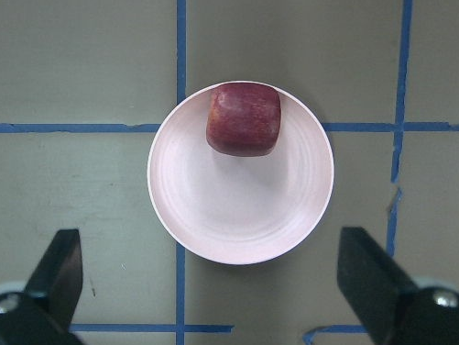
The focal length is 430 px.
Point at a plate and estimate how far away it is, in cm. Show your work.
Pixel: (236, 210)
Edge pixels: (147, 171), (332, 177)
Size in pixels = √((332 − 147)² + (177 − 171)²) = 185 px
Actual size ≈ 19.4 cm
Distance = focal length × actual size ÷ size in pixels = 430 × 19.4 ÷ 185 = 45.1 cm
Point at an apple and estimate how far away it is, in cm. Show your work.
Pixel: (245, 110)
Edge pixels: (240, 156), (248, 82)
Size in pixels = √((248 − 240)² + (156 − 82)²) = 74 px
Actual size ≈ 7.0 cm
Distance = focal length × actual size ÷ size in pixels = 430 × 7.0 ÷ 74 = 40.7 cm
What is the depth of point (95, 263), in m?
0.494
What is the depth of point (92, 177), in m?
0.480
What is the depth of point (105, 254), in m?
0.492
